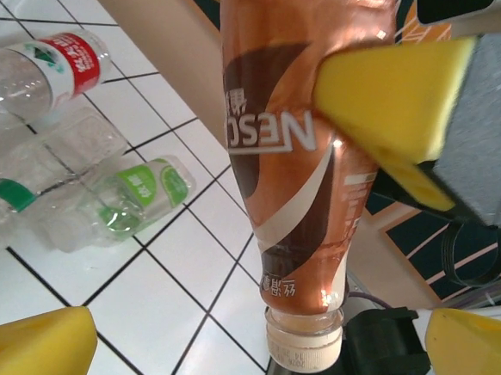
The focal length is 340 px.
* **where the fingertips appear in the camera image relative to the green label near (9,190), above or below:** below
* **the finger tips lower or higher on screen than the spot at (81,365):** higher
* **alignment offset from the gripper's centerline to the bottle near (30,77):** 20.3 centimetres to the left / 3.7 centimetres up
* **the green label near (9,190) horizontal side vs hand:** left
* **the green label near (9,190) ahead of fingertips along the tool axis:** 14.8 centimetres
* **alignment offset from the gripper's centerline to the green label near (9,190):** 17.7 centimetres to the left / 2.8 centimetres down
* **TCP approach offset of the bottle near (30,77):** 24.7 centimetres
